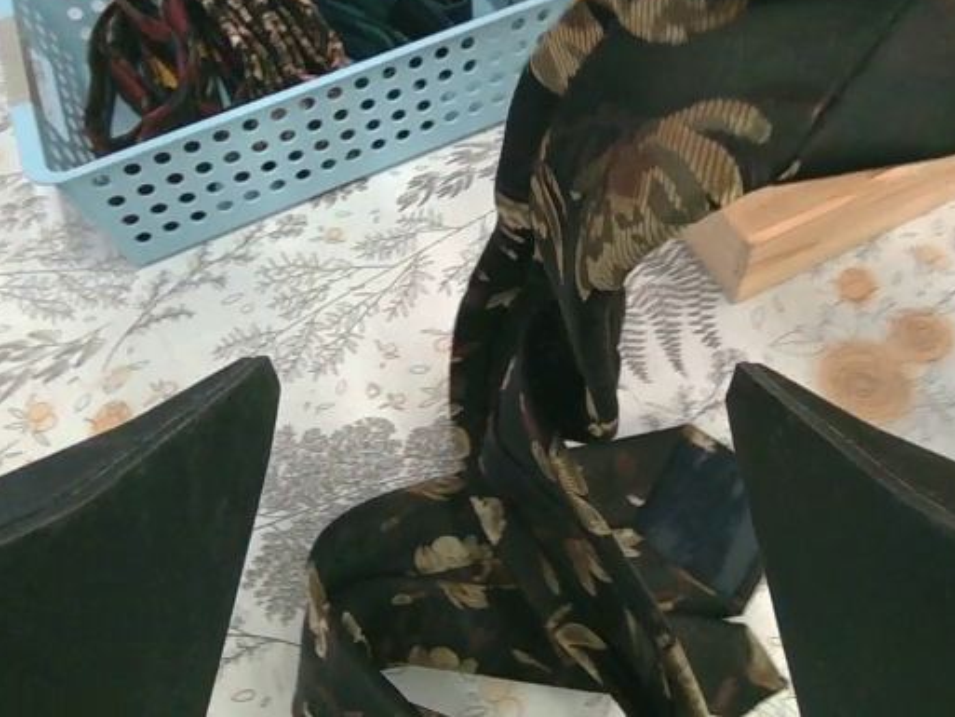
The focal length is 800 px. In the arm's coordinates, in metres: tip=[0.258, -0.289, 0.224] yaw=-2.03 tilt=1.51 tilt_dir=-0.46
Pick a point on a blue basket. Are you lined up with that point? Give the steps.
Blue basket: pixel (269, 153)
Spot straight below the gripper: (514, 631)
Gap right in the picture ≈ -0.126 m
Gap up in the picture ≈ 0.224 m
Picture right, in the arm's axes = (cos(yaw), sin(yaw)) = (cos(-2.03), sin(-2.03)) = (-0.443, -0.896)
Picture up, in the arm's axes = (-sin(yaw), cos(yaw)) = (0.896, -0.443)
Move = gap right × picture right + gap up × picture up = -0.126 × (-0.443, -0.896) + 0.224 × (0.896, -0.443) = (0.257, 0.014) m
New position = tip + move = (0.258, -0.289) + (0.257, 0.014) = (0.515, -0.275) m
Length of the move = √(0.257² + 0.014²) = 0.257 m
Lined up (within 0.02 m)? 0.257 ≥ 0.02, so no
